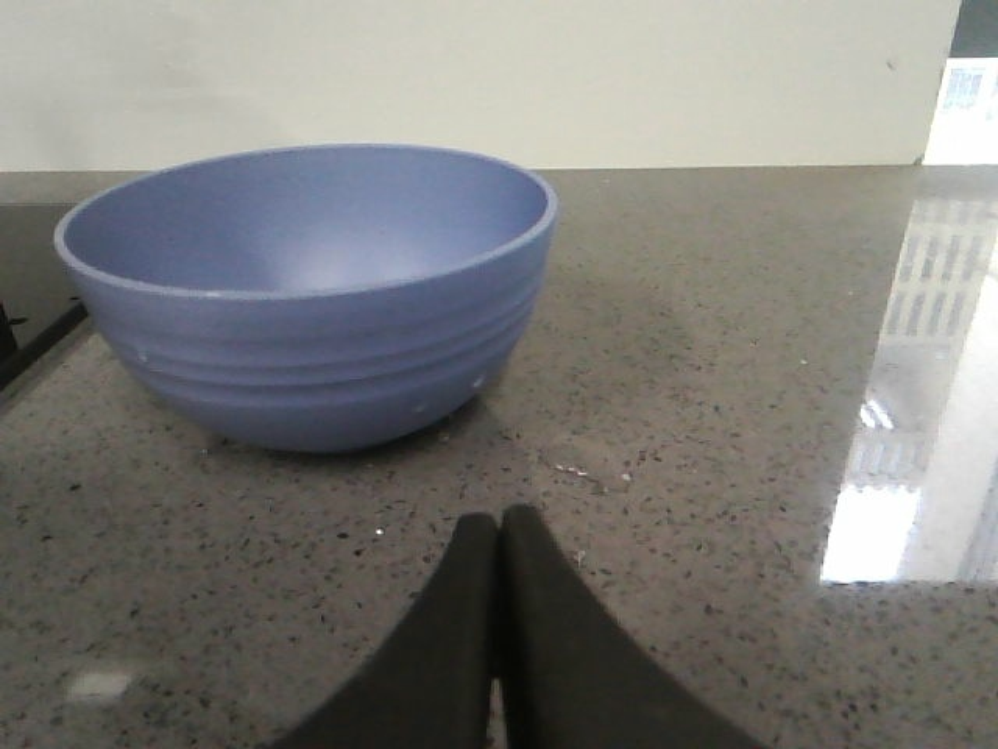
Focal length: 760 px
Operator: hand lined up w/ the light blue bowl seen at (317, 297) to within 3 cm? (Y/N)
Robot: N
Operator: how far ahead along the gripper direction is the light blue bowl
Use cm. No need to be exact.
Robot: 8
